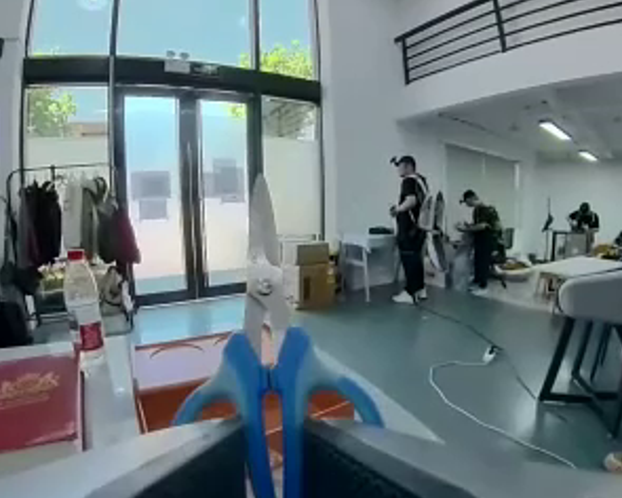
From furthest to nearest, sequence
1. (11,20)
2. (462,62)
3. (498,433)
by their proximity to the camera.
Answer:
(462,62), (11,20), (498,433)

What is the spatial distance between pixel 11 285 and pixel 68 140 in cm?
151.9

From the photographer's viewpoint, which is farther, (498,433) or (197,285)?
(197,285)

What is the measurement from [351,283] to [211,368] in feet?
12.050

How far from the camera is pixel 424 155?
4.741m

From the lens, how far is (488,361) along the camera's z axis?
2018mm

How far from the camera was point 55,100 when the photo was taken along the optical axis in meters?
2.428

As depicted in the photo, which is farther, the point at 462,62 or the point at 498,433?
the point at 462,62

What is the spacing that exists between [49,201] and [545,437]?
145.28 inches

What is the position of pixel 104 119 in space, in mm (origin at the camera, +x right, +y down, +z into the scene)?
(-2058, -1360, 2717)

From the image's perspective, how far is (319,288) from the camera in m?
3.357

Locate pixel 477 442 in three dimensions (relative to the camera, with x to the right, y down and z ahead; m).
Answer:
(0.776, 0.855, 1.238)

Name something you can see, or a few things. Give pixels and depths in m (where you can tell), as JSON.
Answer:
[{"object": "container", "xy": [197, 370], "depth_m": 0.392}, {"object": "scissors", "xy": [275, 382]}]

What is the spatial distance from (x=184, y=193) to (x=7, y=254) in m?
1.862

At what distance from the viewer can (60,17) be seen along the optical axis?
7.516 feet

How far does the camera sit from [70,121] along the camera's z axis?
2.537 m

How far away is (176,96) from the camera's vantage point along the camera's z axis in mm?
3111

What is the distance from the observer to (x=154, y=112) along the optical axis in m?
3.008
